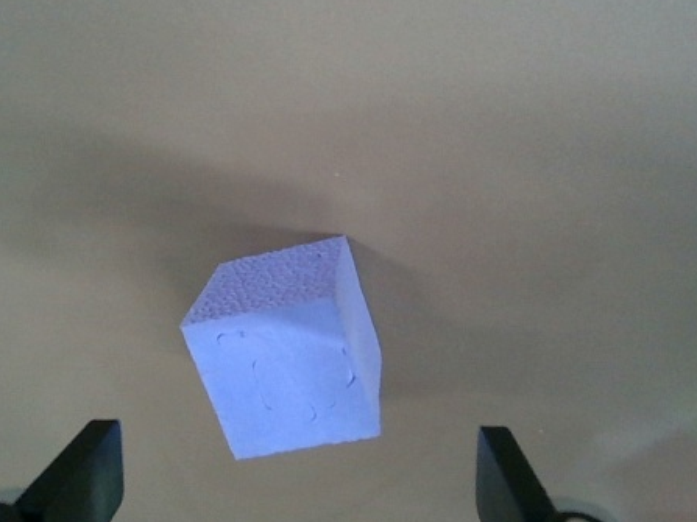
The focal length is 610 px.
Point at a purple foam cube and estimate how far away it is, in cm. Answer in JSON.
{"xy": [287, 349], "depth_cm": 21.7}
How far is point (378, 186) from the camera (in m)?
0.249
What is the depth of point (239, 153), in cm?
24.6
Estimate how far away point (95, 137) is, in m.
0.247
